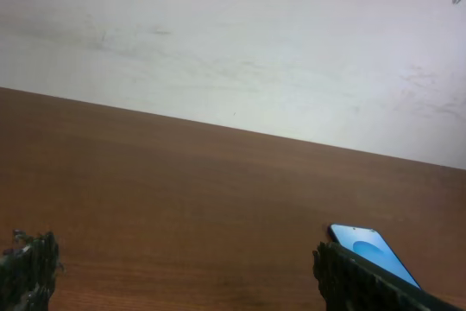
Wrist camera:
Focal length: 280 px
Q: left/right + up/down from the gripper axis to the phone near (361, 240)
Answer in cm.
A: 23.0 right; 19.8 down
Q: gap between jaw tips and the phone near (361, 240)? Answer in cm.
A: 37.4
